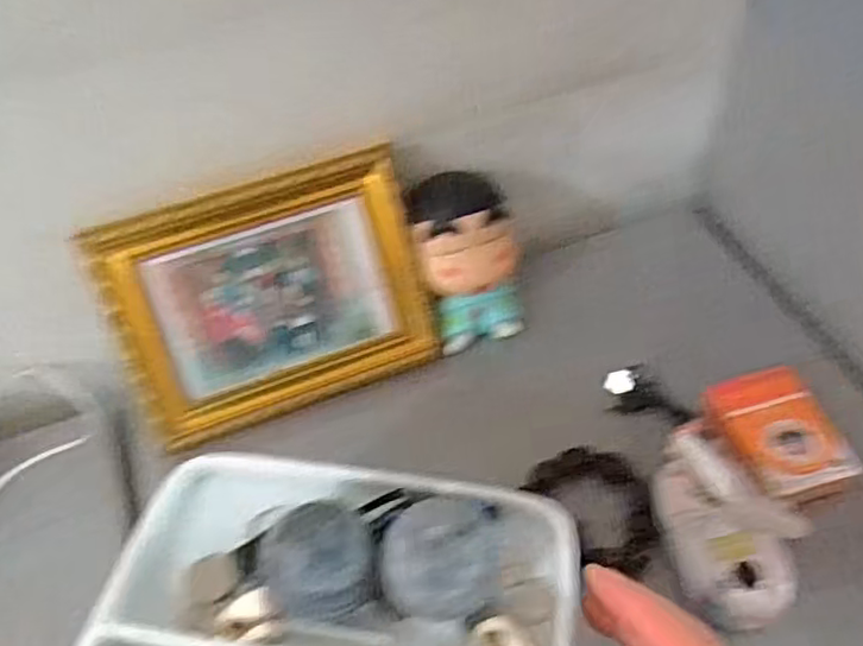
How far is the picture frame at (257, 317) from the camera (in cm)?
51.9
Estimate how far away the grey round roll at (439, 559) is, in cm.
32.9
